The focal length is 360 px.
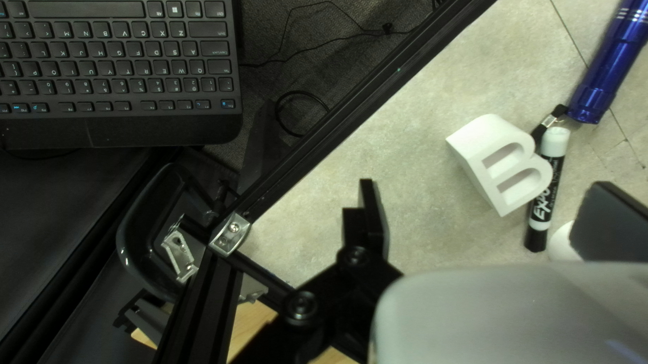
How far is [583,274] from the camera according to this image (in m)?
0.079

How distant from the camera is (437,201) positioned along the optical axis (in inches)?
12.37

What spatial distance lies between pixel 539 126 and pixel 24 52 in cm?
51.4

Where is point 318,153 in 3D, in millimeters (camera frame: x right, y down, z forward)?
(-5, -23, 284)

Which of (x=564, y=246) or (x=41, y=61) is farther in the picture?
(x=41, y=61)

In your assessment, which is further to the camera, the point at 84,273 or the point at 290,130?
the point at 290,130

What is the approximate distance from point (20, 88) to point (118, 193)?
0.907 feet

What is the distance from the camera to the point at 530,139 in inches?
9.75

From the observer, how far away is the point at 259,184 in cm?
30.3

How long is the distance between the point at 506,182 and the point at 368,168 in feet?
0.341

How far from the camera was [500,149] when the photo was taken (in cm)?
25.8

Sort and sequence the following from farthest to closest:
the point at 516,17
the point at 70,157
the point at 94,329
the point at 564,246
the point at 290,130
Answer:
the point at 290,130, the point at 70,157, the point at 94,329, the point at 564,246, the point at 516,17

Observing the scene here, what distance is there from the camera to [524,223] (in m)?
0.334

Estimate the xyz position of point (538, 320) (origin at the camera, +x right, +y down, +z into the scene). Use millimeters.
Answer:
(41, 26, 69)

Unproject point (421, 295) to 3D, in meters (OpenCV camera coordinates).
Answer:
(0.020, 0.024, 0.076)

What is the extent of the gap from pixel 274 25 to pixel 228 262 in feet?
3.253

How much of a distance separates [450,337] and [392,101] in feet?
0.724

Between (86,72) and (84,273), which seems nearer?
(86,72)

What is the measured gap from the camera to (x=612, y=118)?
0.956ft

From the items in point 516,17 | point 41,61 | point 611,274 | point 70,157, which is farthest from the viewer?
point 70,157

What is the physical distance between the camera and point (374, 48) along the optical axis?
46.52 inches

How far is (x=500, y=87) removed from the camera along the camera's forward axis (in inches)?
10.63

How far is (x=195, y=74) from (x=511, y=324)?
1.374 feet
